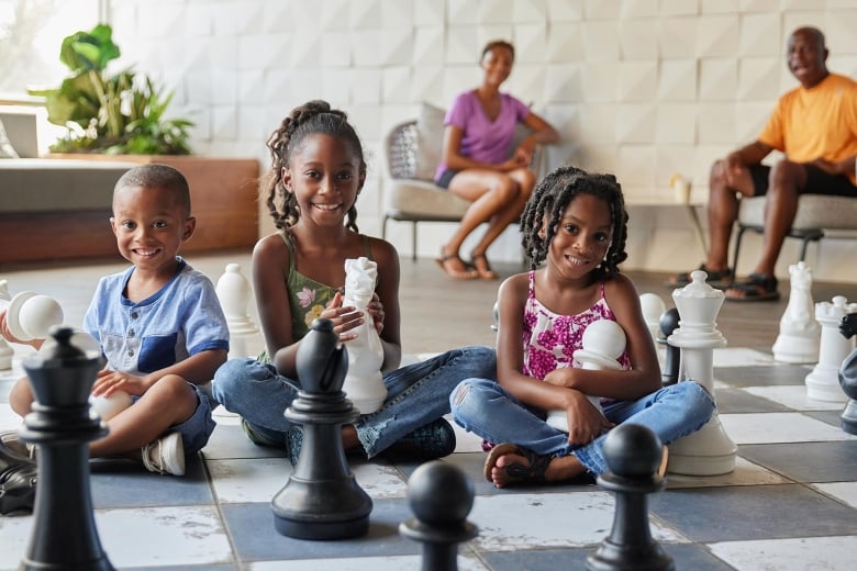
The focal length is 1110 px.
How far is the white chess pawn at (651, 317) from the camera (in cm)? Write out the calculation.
Edges: (646, 292), (658, 341)
Physical size ≈ 11.9 cm
Size in pixels = sqrt((658 - 646)^2 + (341 - 292)^2) = 50 px
Distance = focal length * physical size / size in pixels = 1110 * 11.9 / 50 = 264.2 cm
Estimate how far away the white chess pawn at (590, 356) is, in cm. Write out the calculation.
Edges: (616, 322), (565, 432)
Physical size ≈ 22.4 cm
Size in pixels = sqrt((616 - 565)^2 + (432 - 322)^2) = 121 px
Distance = focal length * physical size / size in pixels = 1110 * 22.4 / 121 = 205.5 cm
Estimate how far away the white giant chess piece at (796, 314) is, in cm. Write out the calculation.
Edges: (800, 261), (794, 364)
Physical size ≈ 32.0 cm
Size in pixels = sqrt((800 - 794)^2 + (364 - 261)^2) = 103 px
Distance = focal length * physical size / size in pixels = 1110 * 32.0 / 103 = 344.9 cm
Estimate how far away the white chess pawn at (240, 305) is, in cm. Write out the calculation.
Edges: (228, 263), (247, 357)
Physical size ≈ 24.3 cm
Size in pixels = sqrt((247 - 228)^2 + (357 - 263)^2) = 96 px
Distance = focal length * physical size / size in pixels = 1110 * 24.3 / 96 = 281.0 cm
